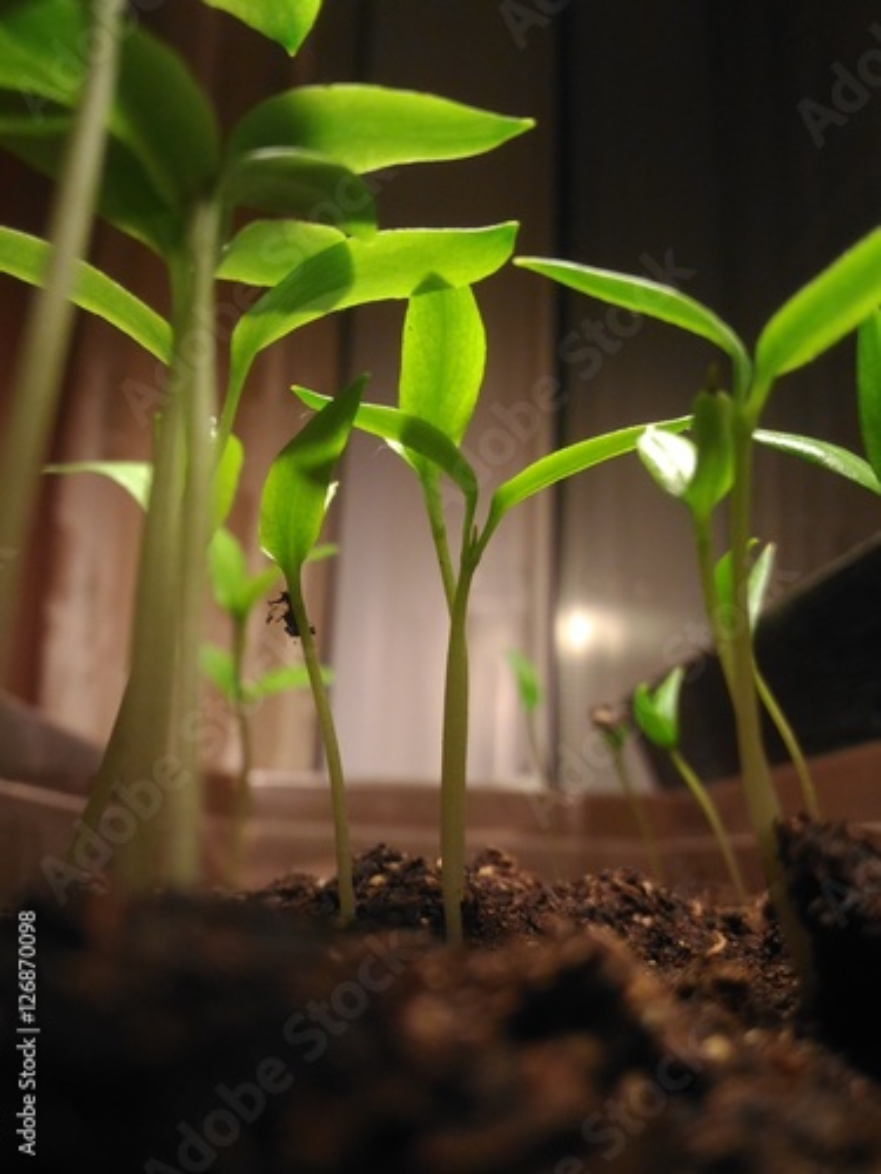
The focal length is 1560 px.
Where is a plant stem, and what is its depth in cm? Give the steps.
Location: (170, 604)
Opposite edges: (142, 886), (207, 205)
Size in the image = √((207 − 142)² + (886 − 205)²) = 684 px
Real size ≈ 4.5 cm
Depth = focal length × real size / size in the image = 1560 × 4.5 / 684 = 10.3 cm
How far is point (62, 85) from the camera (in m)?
0.107
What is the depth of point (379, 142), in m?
0.111
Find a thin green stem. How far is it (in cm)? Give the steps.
Location: (750, 700)
Opposite edges: (736, 405), (802, 977)
Size in the image = √((802 − 736)² + (977 − 405)²) = 576 px
Real size ≈ 4.0 cm
Depth = focal length × real size / size in the image = 1560 × 4.0 / 576 = 10.8 cm
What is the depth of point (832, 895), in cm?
10.2
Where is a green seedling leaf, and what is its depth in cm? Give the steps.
Location: (374, 125)
Opposite edges: (240, 123), (532, 125)
Size in the image = √((532 − 240)² + (125 − 123)²) = 292 px
Real size ≈ 2.0 cm
Depth = focal length × real size / size in the image = 1560 × 2.0 / 292 = 10.7 cm
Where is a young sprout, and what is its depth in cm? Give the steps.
Location: (435, 459)
Opposite edges: (459, 289), (459, 938)
Size in the image = 938 − 289 = 649 px
Real size ≈ 5.3 cm
Depth = focal length × real size / size in the image = 1560 × 5.3 / 649 = 12.7 cm
